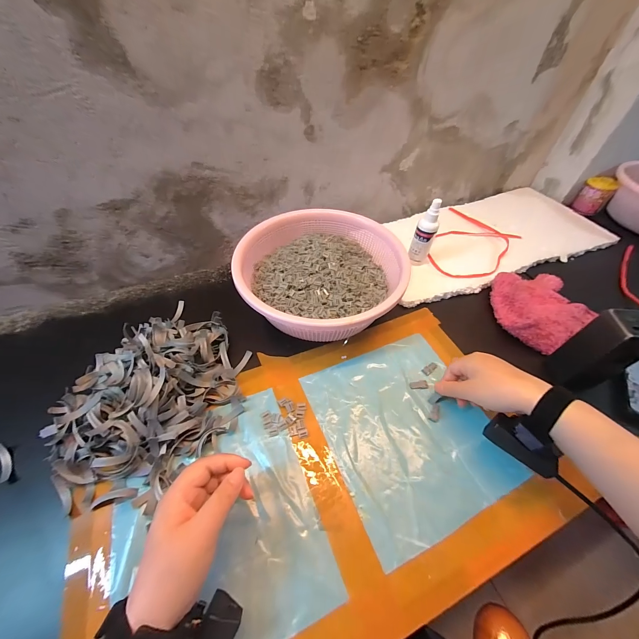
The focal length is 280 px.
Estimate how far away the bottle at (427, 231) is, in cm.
52.4
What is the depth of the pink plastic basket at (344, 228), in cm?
47.9
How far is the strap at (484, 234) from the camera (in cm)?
60.9
